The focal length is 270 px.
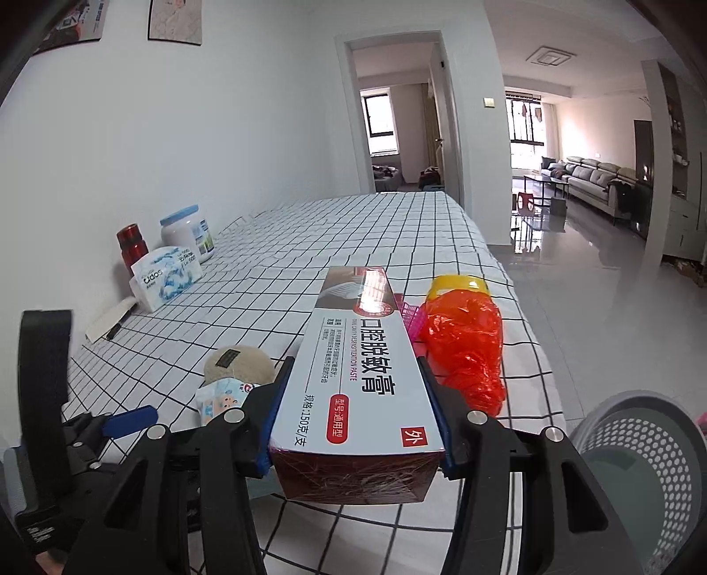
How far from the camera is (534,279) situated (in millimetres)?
1684

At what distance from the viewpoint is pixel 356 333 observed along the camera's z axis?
0.133 meters

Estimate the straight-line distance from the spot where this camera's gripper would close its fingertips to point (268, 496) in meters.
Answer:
0.128

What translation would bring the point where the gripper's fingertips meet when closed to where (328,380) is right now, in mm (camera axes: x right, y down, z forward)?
(-11, -7, -29)

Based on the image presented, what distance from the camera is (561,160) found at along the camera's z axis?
4380 millimetres

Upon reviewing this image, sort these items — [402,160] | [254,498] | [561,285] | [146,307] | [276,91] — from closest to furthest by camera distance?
[254,498]
[146,307]
[276,91]
[561,285]
[402,160]

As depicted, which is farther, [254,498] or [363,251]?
[363,251]

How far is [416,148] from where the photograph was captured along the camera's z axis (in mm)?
5040

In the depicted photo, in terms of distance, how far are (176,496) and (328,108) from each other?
238.6cm

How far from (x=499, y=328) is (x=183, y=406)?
0.331 metres

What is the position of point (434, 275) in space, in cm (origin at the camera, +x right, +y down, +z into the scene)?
(11.9, -3.8, 39.3)

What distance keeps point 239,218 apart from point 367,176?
1452 mm

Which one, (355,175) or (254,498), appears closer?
(254,498)

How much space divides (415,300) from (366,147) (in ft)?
7.278

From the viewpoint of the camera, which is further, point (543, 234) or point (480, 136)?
point (543, 234)

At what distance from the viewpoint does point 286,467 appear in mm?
71

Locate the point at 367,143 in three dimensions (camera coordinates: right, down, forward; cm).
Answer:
(11.9, -140.2, 213.4)

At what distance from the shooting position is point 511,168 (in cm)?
171.6

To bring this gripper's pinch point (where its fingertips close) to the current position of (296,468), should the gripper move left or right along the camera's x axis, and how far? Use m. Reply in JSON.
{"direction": "left", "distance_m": 0.019}

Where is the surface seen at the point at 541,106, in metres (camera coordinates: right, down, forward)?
(4.358, -4.549, 3.937)

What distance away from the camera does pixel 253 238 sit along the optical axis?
76.6cm

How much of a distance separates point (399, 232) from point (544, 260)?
203.2cm

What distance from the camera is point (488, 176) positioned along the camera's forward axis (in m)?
1.811

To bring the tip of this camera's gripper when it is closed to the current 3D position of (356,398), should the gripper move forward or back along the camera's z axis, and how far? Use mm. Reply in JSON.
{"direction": "back", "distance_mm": 39}

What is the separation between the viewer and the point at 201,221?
0.641 metres

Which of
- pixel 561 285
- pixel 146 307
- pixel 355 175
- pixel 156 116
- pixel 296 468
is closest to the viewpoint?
pixel 296 468

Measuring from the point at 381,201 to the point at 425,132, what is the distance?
5.250m
